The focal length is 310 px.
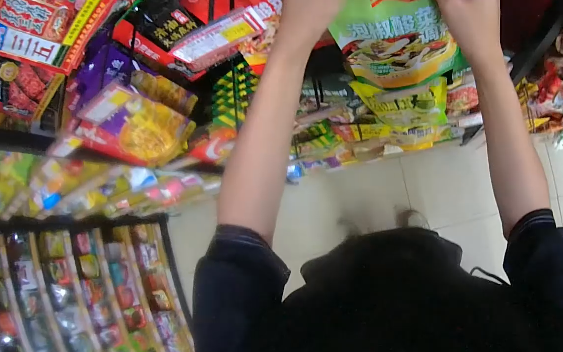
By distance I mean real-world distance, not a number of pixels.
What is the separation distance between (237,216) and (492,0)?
359mm

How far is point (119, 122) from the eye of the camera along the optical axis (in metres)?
0.54

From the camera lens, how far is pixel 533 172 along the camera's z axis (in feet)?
0.89

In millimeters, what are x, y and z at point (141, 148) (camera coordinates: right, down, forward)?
(-302, -58, 597)

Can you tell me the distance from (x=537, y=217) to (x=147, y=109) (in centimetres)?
65.9

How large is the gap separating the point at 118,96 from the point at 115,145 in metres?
0.28

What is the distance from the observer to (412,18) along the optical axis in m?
0.29

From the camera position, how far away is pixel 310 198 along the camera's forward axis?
4.952 feet

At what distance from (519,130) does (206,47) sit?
35.3 cm

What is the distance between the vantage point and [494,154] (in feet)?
0.98

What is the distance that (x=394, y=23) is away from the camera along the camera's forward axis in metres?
0.30

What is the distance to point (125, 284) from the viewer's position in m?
1.47

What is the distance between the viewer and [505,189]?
0.30 m

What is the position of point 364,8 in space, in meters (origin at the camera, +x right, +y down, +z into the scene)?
(0.080, -0.185, 0.288)

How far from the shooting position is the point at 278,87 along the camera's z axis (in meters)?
0.30

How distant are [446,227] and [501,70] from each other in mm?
1357

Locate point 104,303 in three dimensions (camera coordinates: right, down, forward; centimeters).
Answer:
(-98.9, 63.0, 131.5)
